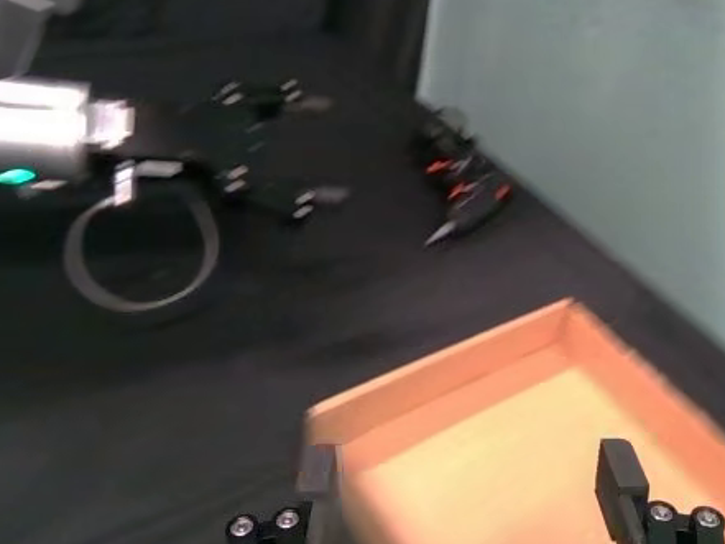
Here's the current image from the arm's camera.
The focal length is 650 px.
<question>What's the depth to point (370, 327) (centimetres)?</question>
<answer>46 cm.</answer>
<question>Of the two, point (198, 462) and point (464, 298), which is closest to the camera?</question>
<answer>Point (198, 462).</answer>
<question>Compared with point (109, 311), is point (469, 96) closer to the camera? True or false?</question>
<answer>False.</answer>
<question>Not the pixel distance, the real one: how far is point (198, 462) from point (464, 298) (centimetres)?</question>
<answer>23 cm.</answer>
